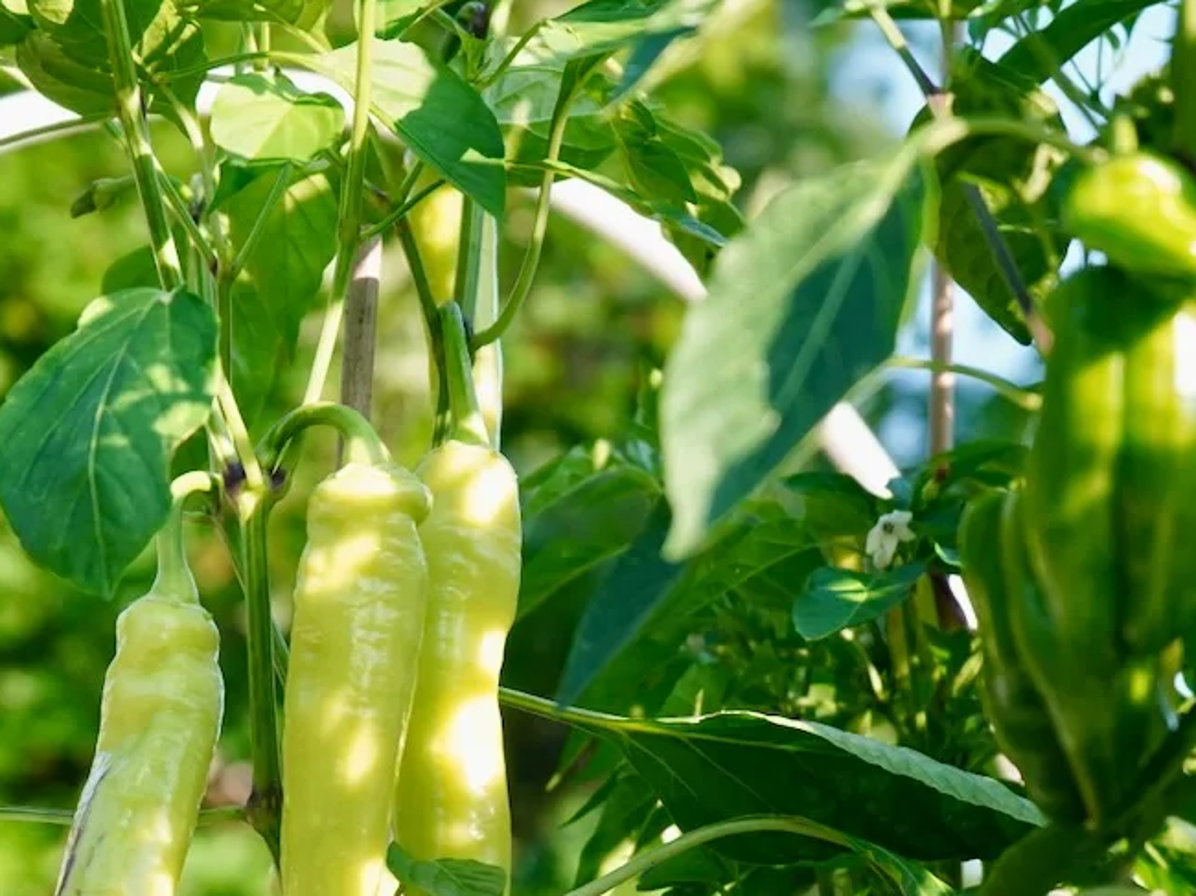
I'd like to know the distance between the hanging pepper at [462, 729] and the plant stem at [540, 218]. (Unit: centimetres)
12.8 cm
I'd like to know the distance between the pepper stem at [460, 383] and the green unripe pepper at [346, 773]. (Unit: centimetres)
10.0 cm
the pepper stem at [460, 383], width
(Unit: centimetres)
0.7 cm
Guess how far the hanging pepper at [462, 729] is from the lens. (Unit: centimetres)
65.8 cm
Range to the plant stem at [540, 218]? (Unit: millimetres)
715 mm
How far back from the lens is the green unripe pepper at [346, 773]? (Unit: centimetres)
63.8 cm
